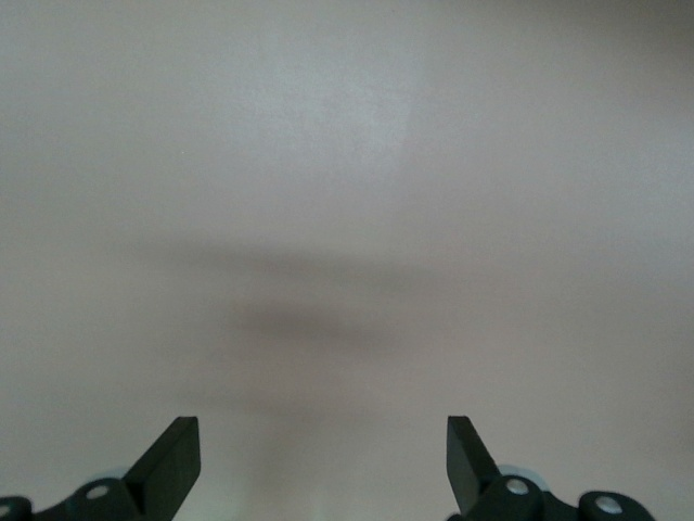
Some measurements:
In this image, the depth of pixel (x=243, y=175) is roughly 20.7 inches.
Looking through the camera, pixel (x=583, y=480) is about 25.7 inches away.
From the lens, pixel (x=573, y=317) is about 23.3 inches away.
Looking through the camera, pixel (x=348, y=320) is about 22.8 inches away.
